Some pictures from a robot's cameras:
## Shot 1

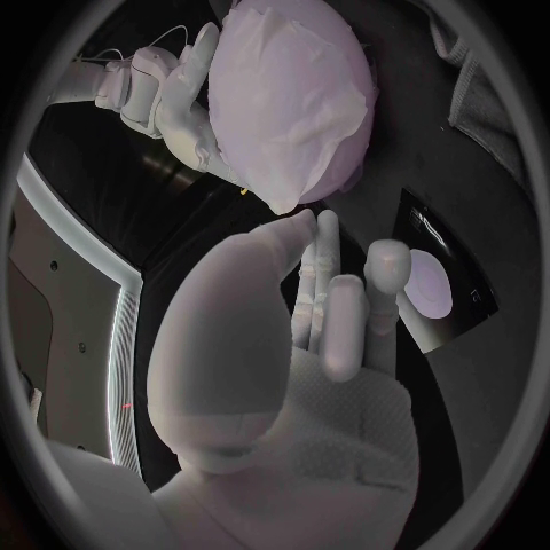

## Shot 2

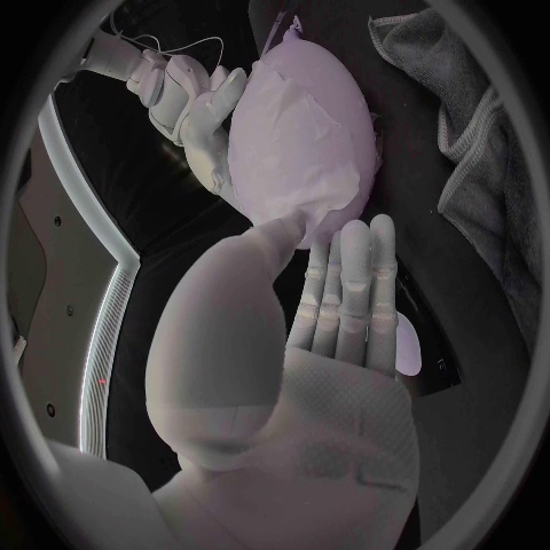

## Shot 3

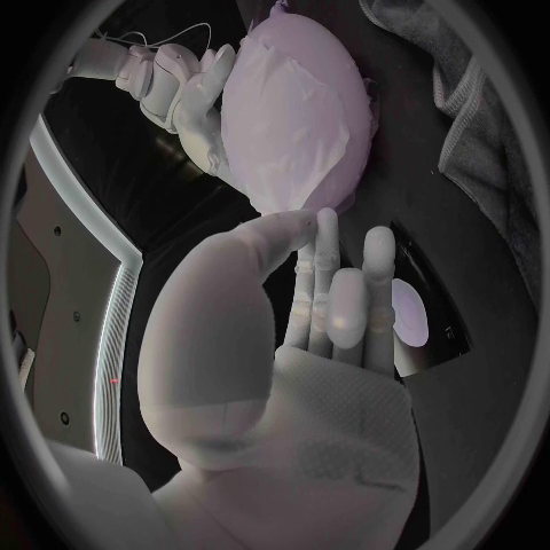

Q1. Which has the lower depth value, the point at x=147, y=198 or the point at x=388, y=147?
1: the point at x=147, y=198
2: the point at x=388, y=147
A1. 2: the point at x=388, y=147

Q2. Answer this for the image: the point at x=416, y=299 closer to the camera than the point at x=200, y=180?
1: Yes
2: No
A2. 1: Yes

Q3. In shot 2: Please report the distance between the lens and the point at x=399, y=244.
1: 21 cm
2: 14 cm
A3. 2: 14 cm

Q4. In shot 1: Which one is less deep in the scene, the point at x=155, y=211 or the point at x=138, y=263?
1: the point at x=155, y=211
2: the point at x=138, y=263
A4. 1: the point at x=155, y=211

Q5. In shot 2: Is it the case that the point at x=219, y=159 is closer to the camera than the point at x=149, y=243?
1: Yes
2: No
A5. 1: Yes

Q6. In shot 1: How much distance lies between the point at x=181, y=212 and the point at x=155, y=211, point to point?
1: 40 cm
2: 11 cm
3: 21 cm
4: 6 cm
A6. 3: 21 cm

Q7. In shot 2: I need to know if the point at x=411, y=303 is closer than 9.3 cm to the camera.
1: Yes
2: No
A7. 2: No

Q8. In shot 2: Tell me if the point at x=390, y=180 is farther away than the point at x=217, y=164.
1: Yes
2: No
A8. 2: No

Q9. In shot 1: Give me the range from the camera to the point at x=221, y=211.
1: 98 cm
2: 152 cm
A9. 1: 98 cm

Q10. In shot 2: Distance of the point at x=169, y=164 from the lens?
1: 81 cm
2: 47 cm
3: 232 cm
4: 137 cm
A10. 1: 81 cm

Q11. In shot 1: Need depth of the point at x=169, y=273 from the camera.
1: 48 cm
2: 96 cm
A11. 2: 96 cm

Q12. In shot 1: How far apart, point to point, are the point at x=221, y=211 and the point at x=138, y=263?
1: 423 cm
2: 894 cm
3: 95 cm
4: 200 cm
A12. 3: 95 cm

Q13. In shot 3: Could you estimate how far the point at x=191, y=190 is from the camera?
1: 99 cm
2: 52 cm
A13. 1: 99 cm

